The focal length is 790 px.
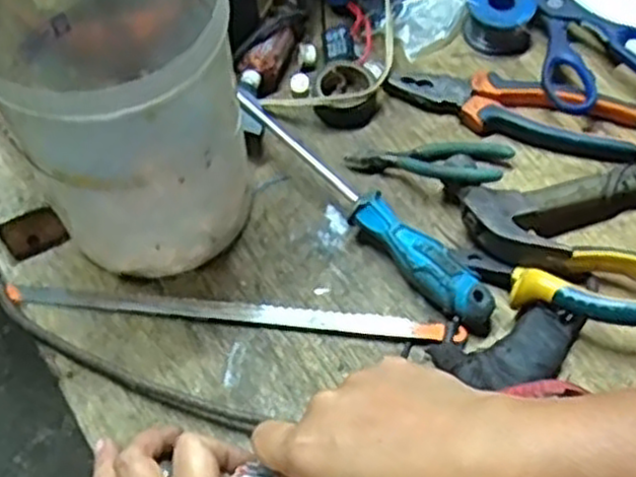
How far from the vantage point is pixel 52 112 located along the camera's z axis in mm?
383

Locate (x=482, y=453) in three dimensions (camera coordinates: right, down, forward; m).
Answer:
(0.070, 0.091, 0.327)

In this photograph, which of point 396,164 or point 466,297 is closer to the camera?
point 466,297

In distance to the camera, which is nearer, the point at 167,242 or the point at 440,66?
the point at 167,242

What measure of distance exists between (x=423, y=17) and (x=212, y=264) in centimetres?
26.8

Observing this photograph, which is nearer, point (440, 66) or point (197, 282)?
point (197, 282)

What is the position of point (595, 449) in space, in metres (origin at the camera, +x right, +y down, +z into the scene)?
(0.113, 0.086, 0.310)

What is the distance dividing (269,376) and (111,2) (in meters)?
0.250

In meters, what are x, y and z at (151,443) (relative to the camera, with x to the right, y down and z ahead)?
(-0.091, 0.113, 0.434)

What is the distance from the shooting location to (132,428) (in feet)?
1.543

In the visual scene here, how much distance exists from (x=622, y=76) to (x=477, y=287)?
0.803 ft

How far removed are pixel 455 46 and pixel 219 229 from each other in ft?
0.829

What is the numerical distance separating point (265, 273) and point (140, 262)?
0.080 m

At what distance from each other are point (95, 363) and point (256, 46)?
10.23 inches

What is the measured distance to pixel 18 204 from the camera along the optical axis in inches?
20.31

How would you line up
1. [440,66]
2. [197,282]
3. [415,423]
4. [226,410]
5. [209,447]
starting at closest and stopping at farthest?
1. [415,423]
2. [209,447]
3. [226,410]
4. [197,282]
5. [440,66]

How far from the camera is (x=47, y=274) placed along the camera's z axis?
52.7 centimetres

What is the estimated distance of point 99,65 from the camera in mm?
575

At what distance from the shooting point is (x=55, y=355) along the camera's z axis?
49.4cm

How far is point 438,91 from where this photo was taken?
586 millimetres

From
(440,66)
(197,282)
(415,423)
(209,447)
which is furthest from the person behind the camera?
(440,66)

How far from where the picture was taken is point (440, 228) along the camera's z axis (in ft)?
1.772

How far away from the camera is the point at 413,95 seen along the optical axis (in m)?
0.591
